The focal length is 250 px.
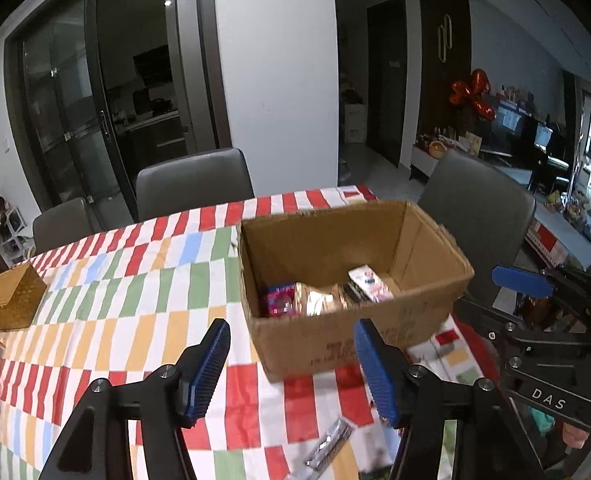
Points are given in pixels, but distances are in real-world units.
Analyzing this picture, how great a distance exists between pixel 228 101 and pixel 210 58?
0.267 meters

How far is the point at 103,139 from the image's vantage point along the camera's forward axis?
1085mm

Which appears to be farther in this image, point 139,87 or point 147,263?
point 139,87

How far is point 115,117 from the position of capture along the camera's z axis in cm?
259.1

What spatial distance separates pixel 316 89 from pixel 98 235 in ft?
3.895

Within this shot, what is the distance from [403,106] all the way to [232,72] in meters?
2.056

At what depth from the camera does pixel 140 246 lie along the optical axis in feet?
1.696

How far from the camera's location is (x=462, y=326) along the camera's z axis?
311 mm

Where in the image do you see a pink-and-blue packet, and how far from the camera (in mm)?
(280,302), 330 mm

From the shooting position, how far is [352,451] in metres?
0.199

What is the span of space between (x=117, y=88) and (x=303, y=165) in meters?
3.273

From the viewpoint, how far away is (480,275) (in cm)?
58.5

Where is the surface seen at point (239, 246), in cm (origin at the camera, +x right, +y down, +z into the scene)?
(-5.7, 0.6, 25.2)

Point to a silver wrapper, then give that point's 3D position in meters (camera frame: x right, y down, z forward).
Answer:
(325,449), at (0.033, 0.221, 0.193)

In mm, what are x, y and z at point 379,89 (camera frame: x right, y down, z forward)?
(1099, -1993, 2712)

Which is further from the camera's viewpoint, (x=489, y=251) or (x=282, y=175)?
(x=282, y=175)

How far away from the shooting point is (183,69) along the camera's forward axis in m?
1.101

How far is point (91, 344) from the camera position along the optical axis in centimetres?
30.2

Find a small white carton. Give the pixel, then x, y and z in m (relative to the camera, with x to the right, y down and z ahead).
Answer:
[369,285], at (0.106, 0.064, 0.342)

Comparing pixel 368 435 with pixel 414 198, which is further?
pixel 414 198
